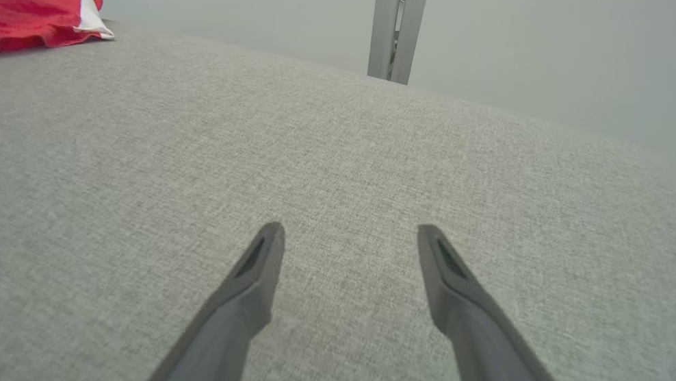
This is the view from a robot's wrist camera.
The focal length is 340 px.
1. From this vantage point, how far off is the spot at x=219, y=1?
Somewhere near 64.5 cm.
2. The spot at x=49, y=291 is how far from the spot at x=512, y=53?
About 59.7 cm, straight-line.
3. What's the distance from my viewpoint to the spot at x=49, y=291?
Roughly 11.7 cm.
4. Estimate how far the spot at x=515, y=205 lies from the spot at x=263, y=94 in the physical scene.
About 17.9 cm.
